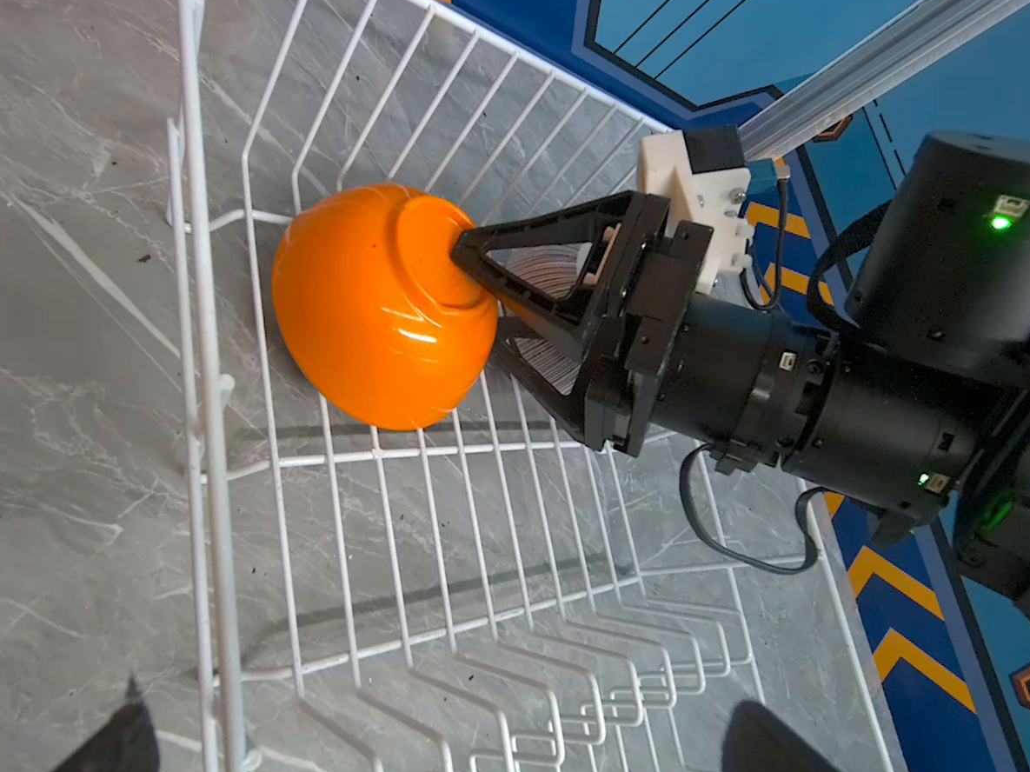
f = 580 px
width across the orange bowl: 8.7 centimeters
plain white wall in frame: No
